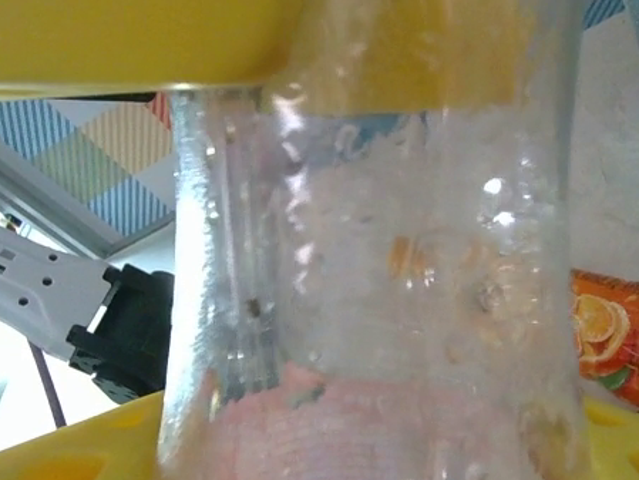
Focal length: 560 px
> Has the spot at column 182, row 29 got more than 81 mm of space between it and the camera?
Nope
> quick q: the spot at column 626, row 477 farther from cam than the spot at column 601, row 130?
Nope
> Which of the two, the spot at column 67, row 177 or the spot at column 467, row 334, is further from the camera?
spot at column 67, row 177
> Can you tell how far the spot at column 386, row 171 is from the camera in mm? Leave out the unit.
69
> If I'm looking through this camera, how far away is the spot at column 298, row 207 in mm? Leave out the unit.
69
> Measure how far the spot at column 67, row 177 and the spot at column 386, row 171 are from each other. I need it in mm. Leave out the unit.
724
